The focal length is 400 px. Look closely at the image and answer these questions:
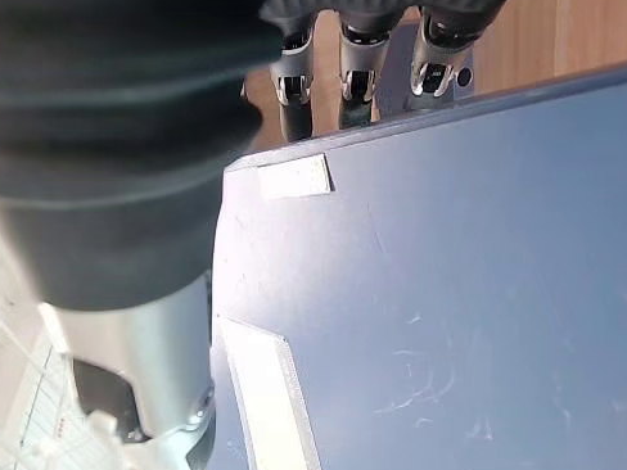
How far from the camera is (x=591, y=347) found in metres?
0.09

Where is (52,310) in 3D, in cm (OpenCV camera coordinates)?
(-4.0, 1.1, 5.7)

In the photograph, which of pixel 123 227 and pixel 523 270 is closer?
pixel 123 227

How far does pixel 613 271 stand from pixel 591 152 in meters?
0.02

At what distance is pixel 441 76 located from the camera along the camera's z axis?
5.58 inches

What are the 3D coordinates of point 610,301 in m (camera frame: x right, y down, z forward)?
(0.055, 0.013, 0.082)

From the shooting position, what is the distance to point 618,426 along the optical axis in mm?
87

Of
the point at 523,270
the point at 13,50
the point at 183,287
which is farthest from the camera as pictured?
the point at 523,270

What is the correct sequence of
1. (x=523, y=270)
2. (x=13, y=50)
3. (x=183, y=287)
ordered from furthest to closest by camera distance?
(x=523, y=270)
(x=183, y=287)
(x=13, y=50)

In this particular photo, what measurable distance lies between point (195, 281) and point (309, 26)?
0.320 ft

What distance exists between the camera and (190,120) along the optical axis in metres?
0.05

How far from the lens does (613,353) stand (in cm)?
8.4

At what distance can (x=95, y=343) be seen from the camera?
6.1 centimetres

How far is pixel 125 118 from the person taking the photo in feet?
0.16

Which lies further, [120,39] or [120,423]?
[120,423]

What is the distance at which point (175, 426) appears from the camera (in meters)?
0.07

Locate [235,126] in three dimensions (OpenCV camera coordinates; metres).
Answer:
(-0.011, -0.016, 0.058)

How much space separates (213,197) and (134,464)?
57mm

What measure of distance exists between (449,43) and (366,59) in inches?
1.40

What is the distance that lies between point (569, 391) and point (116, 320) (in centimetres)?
9.2

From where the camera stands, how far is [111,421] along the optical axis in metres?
0.07

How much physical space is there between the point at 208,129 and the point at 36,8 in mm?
22
